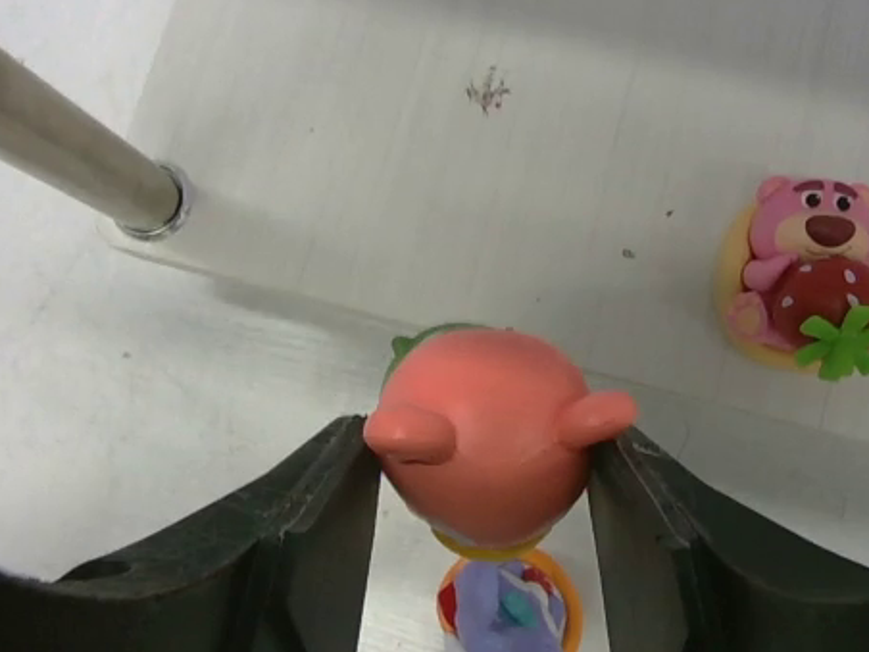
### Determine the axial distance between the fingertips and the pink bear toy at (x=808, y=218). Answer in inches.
3.2 in.

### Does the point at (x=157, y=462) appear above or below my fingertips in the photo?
Below.

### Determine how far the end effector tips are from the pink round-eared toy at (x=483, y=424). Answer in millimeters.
25 mm.

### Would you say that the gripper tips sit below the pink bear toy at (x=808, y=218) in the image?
Yes.

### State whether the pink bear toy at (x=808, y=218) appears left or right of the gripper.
Right.

